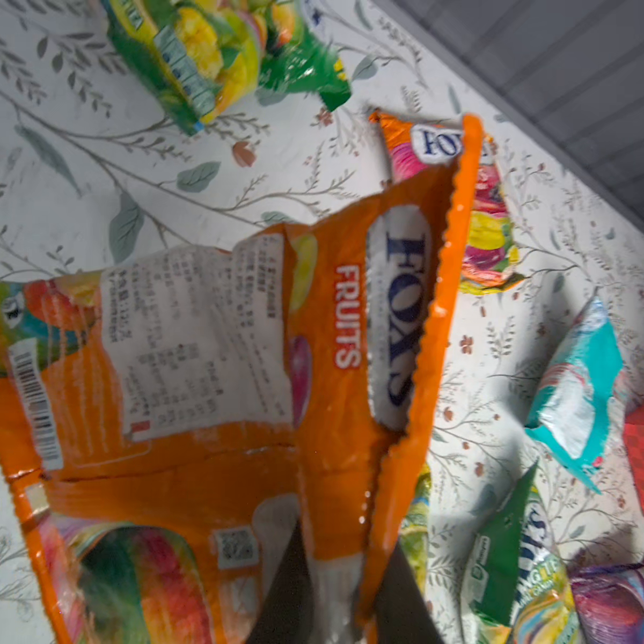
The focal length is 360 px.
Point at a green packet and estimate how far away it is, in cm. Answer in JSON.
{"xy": [514, 595], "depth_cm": 24.7}
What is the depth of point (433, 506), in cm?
28.5
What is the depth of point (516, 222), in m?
0.367
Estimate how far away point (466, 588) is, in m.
0.260
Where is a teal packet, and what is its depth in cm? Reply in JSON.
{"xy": [579, 403], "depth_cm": 32.0}
